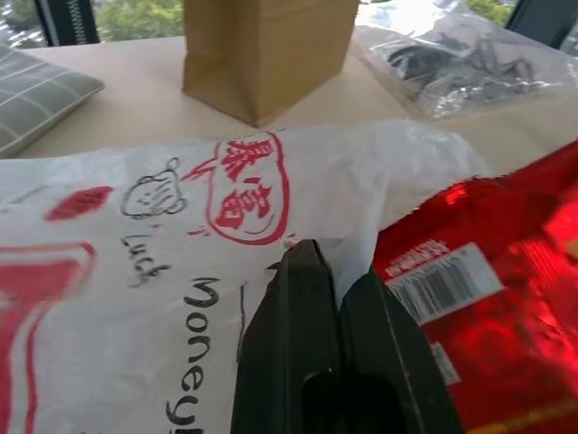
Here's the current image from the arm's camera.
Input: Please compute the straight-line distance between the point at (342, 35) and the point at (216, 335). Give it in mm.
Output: The distance is about 418 millimeters.
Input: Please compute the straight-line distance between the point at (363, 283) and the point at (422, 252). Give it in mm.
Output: The distance is about 32 millimeters.
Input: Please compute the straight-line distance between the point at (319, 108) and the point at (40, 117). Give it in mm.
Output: The distance is about 266 millimeters.
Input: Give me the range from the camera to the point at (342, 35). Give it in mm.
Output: 437 millimeters, roughly.
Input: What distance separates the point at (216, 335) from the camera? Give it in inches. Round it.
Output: Close to 4 inches.
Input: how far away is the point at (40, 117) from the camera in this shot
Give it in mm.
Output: Maybe 309 millimeters.
